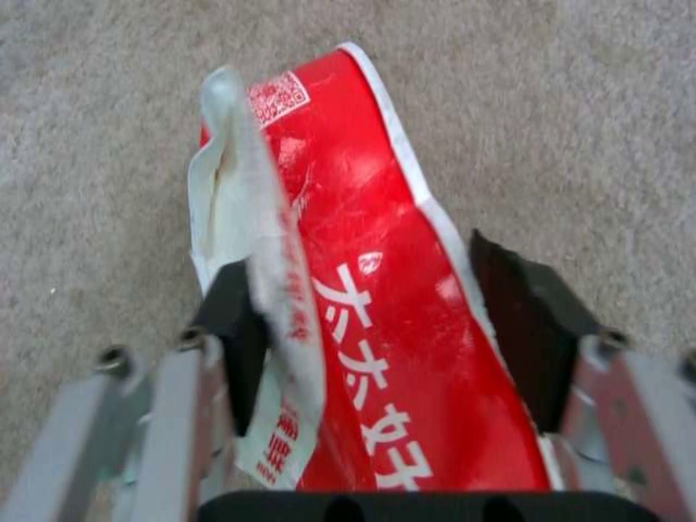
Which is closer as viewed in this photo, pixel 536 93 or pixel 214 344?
pixel 214 344

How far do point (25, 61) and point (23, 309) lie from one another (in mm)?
132

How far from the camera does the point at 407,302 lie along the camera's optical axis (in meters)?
0.12

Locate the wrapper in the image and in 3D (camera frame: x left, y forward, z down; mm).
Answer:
[377,291], at (-9, 115, 7)

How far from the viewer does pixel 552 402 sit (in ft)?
0.29

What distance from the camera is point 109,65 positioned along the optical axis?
0.686 feet

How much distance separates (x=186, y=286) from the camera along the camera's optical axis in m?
0.16

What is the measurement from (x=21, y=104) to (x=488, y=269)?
0.28 meters

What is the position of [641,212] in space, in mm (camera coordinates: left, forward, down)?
(-110, 131, -14)

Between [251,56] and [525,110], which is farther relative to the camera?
[251,56]

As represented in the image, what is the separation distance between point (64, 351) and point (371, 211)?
153 mm

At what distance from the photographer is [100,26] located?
22.1 cm

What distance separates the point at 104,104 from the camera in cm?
20.1

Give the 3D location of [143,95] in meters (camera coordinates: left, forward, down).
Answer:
(0.115, 0.197, -0.070)

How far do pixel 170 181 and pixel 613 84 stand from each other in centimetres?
20.4

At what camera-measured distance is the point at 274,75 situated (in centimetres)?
18.2

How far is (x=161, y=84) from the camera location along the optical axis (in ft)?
0.64

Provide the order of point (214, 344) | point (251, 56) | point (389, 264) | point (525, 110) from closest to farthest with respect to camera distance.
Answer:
point (214, 344)
point (389, 264)
point (525, 110)
point (251, 56)
